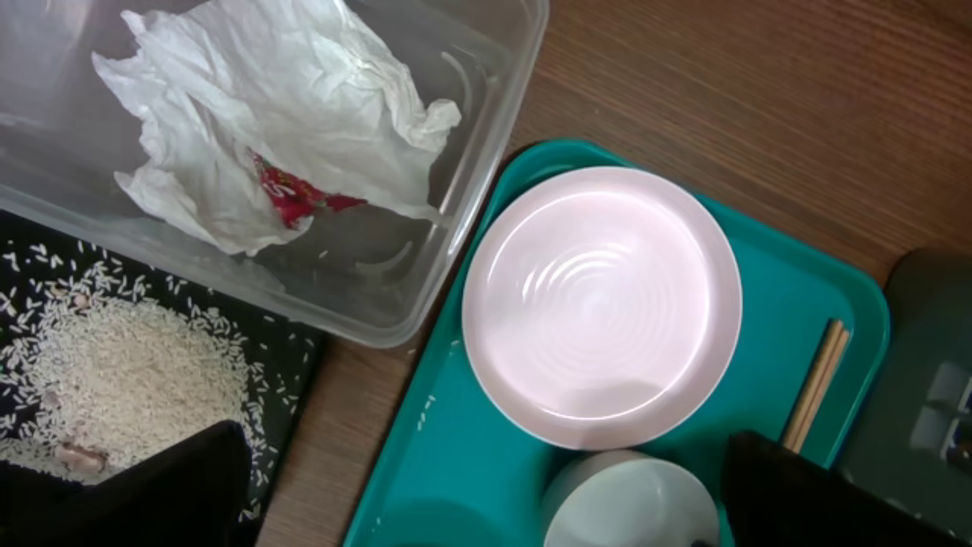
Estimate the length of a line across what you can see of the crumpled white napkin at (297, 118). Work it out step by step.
Real size ≈ 18.1 cm
Endpoints: (139, 139), (447, 100)
Size in pixels = √((447 − 139)² + (139 − 100)²) = 310 px
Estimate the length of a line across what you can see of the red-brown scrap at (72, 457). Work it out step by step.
Real size ≈ 3.0 cm
Endpoints: (54, 451), (101, 467)
Size in pixels = √((101 − 54)² + (467 − 451)²) = 50 px
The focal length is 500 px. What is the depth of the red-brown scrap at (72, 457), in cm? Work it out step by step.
Depth = focal length × real size ÷ size in pixels = 500 × 3.0 ÷ 50 = 30.0 cm
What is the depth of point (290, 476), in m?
0.334
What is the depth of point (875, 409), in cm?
34.3
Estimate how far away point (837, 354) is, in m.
0.356
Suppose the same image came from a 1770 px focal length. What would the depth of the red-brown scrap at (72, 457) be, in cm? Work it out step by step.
Depth = focal length × real size ÷ size in pixels = 1770 × 3.0 ÷ 50 = 106.2 cm
